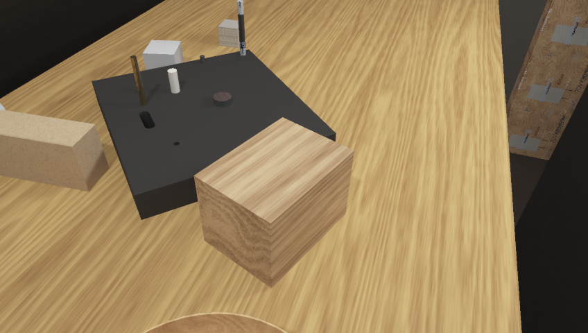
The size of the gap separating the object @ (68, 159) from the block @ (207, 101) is 0.011 m.
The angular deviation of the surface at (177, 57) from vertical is 1°.
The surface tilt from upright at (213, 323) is 8°.
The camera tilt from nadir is 50°.
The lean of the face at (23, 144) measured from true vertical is 0°.
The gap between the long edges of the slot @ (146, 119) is 0.010 m.
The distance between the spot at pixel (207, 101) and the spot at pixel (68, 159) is 0.150 m.
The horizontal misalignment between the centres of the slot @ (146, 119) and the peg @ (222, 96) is 0.080 m.
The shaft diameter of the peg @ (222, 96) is 0.019 m.
